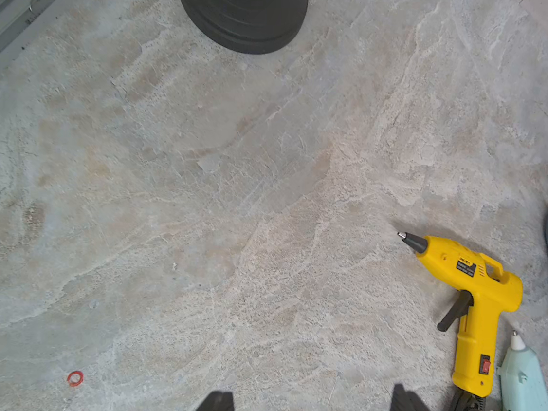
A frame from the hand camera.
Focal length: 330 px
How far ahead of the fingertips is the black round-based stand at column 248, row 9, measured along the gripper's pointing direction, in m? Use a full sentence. Projected onto the approach axis, the distance from the fingertips to the black round-based stand at column 248, row 9 comes to 0.249 meters.
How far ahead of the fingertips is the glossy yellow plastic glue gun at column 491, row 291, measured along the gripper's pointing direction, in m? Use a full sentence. Projected onto the approach axis, the distance from the fingertips to the glossy yellow plastic glue gun at column 491, row 291 comes to 0.173 meters.
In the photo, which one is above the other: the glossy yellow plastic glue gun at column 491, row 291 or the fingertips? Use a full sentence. The glossy yellow plastic glue gun at column 491, row 291 appears above the fingertips in the photo.
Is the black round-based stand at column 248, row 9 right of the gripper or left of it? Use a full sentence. To grasp the black round-based stand at column 248, row 9, the jaws have to slide left.
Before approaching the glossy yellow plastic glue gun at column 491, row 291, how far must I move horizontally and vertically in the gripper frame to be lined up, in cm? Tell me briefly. You'd move 16.0 centimeters to the right and 10.2 centimeters down.
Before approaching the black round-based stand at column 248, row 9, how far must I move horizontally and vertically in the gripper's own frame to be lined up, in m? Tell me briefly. Move 0.055 meters to the left and 0.109 meters up.
